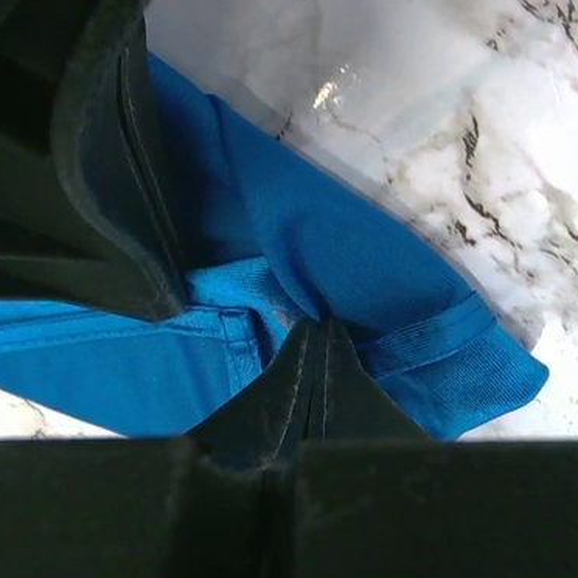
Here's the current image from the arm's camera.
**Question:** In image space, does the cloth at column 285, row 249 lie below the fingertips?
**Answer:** No.

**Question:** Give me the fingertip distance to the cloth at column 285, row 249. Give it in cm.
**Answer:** 2.3 cm.

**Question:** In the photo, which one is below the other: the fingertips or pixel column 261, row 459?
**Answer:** Pixel column 261, row 459.

